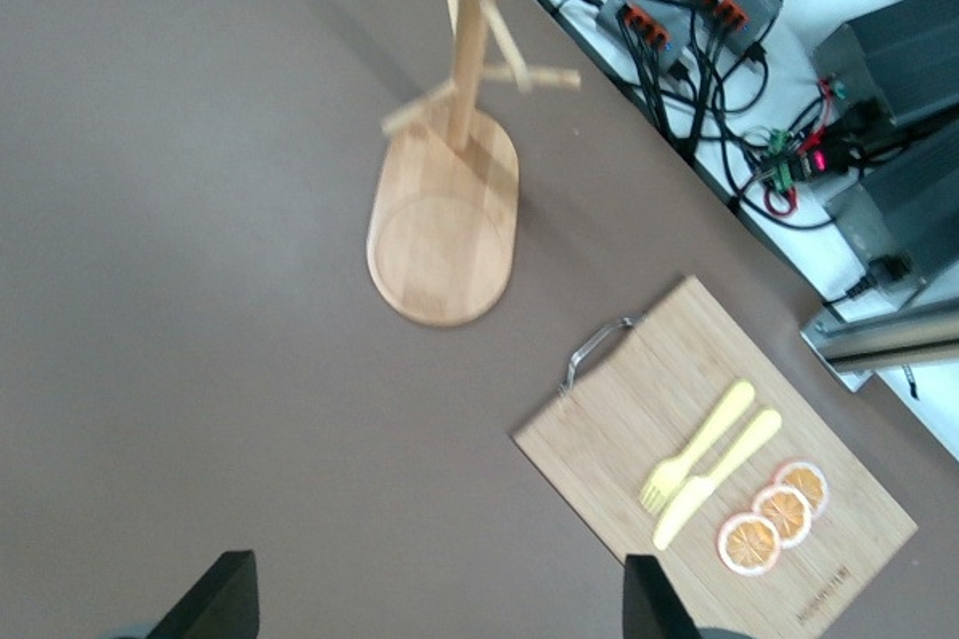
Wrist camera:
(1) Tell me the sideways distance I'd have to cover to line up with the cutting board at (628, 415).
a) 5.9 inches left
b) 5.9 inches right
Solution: b
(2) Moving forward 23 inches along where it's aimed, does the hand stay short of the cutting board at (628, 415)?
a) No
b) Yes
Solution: a
